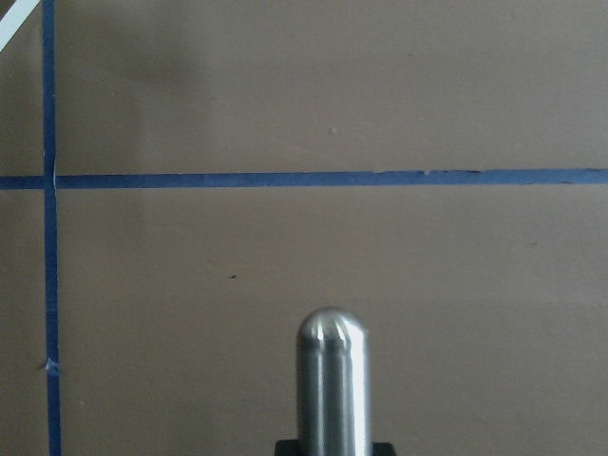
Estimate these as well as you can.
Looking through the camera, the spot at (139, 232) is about 315 millimeters away.
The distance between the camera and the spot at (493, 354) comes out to 288 millimeters.
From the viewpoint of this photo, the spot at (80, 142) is 320 millimeters away.
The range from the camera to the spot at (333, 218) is 299 millimeters.
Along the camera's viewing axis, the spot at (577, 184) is 281 millimeters out.
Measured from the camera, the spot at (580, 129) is 281 millimeters away.
